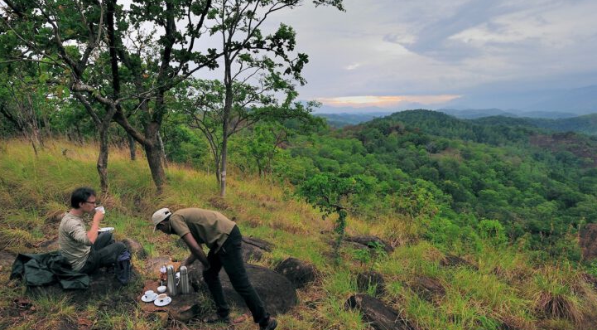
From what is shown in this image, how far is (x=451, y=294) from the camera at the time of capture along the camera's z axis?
451 centimetres

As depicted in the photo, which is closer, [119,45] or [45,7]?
[45,7]

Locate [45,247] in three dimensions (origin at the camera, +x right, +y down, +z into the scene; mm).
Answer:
(-3958, 1288, 4369)

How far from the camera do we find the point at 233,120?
9.38m

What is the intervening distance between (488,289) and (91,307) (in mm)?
5462

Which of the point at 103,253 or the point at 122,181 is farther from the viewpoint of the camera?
the point at 122,181

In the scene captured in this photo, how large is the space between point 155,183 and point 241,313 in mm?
4990

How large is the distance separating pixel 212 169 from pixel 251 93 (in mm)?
5080

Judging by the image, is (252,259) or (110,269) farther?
(252,259)

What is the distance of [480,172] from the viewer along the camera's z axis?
53912 mm

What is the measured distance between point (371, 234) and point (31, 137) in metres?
10.6

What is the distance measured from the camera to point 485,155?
66043 mm

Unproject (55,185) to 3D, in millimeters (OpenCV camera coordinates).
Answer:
(-5216, 437, 6021)

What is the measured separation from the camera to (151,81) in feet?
24.9

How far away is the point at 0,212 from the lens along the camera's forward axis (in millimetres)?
4680

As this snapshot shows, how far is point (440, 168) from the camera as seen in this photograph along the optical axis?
180 feet

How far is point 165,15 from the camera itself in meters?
6.56

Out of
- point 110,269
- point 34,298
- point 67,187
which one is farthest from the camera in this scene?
point 67,187

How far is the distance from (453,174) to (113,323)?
5556 cm

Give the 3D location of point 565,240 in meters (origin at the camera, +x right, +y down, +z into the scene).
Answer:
(5.45, 1.55, 6.60)

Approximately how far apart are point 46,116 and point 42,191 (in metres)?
9.35

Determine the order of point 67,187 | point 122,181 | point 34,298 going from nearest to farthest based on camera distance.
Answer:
point 34,298 < point 67,187 < point 122,181

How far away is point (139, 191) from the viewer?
730 centimetres
